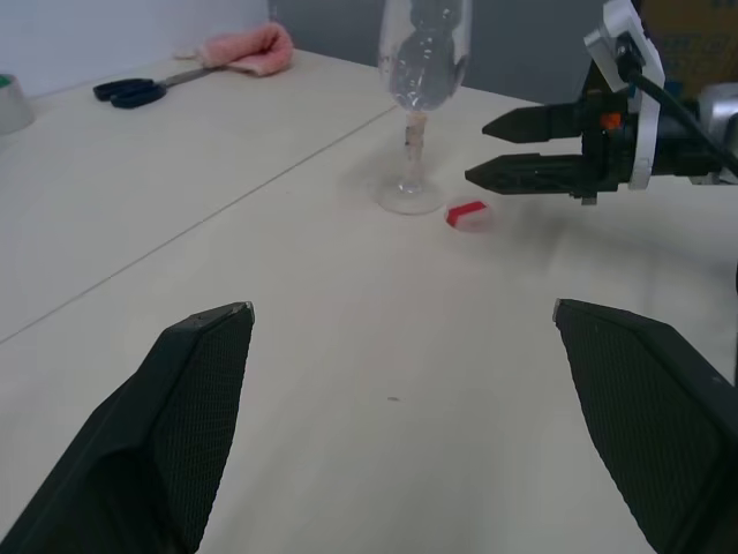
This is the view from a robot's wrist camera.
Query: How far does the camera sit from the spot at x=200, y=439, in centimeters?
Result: The depth is 7.2 cm.
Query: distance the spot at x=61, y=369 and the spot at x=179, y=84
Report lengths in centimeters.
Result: Just about 47.9 cm.
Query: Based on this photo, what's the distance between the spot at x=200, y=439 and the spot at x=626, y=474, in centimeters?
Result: The distance is about 7.1 cm.
